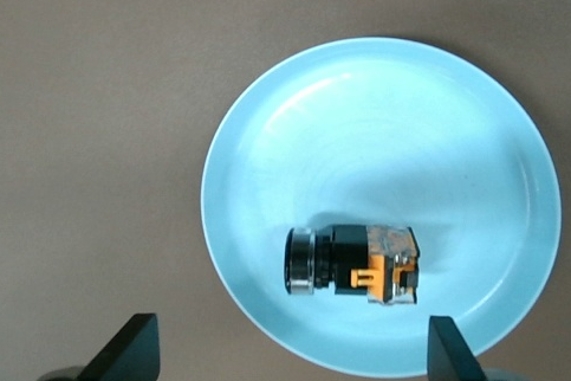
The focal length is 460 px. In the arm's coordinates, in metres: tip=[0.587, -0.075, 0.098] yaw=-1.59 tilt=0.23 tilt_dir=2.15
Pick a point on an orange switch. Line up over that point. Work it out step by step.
Orange switch: pixel (354, 262)
Where the gripper would land: (326, 263)
Error right in the image ~ 0.014 m
Error up in the image ~ 0.002 m
Image right, in the arm's axes = (cos(yaw), sin(yaw)) = (cos(-1.59), sin(-1.59)) = (-0.019, -1.000)
Image up, in the arm's axes = (-sin(yaw), cos(yaw)) = (1.000, -0.019)
Move = error right * image right + error up * image up = 0.014 * (-0.019, -1.000) + 0.002 * (1.000, -0.019) = (0.002, -0.014) m
Target = tip + move = (0.587, -0.075) + (0.002, -0.014) = (0.589, -0.089) m
Length of the move = sqrt(0.002**2 + (-0.014)**2) = 0.014 m
Lined up before moving (within 0.02 m)? 0.014 < 0.02, so yes
